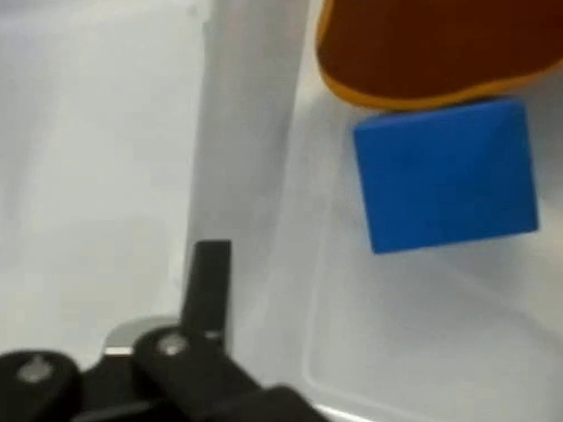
Question: For this image, determine the depth of the blue block @ (447, 179).
A. 18 cm
B. 6 cm
C. 11 cm
Answer: A. 18 cm

Question: How much further from the camera does the surface at (243, 346) appear to be than the surface at (535, 212)?
A. 33 cm
B. 7 cm
C. 20 cm
D. 12 cm
Answer: B. 7 cm

Question: distance from camera to the surface at (92, 54)?
A. 43 cm
B. 76 cm
C. 24 cm
D. 137 cm
Answer: C. 24 cm

Question: The surface at (400, 271) is how far from the camera?
A. 48 cm
B. 22 cm
C. 11 cm
Answer: B. 22 cm

